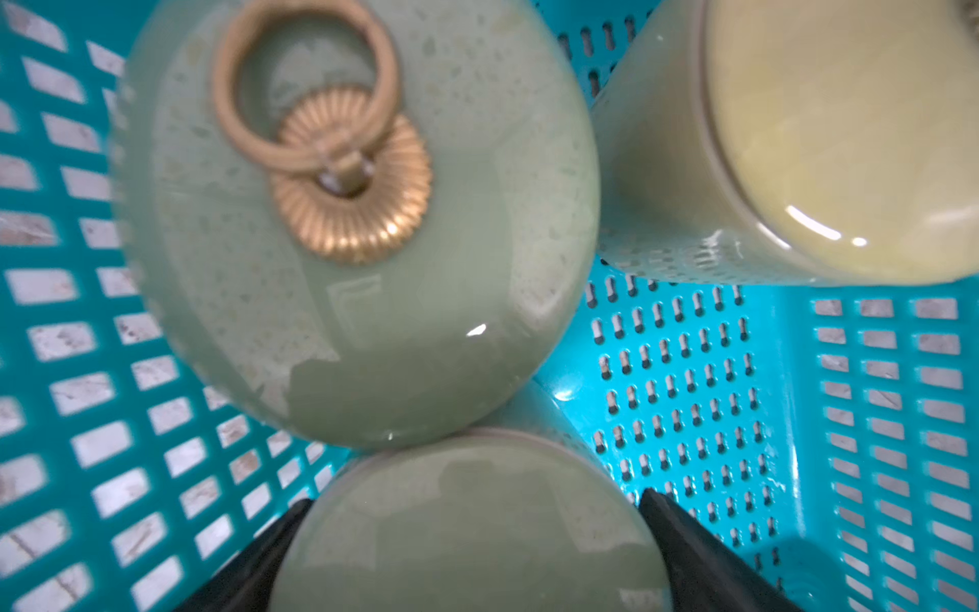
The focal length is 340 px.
How far should you strafe to line up with the basket at [874, 424]? Around 0.148 meters right.
How far forward is the basket at [874, 424], measured from the fingertips along where the gripper points? Around 0.036 meters to go.
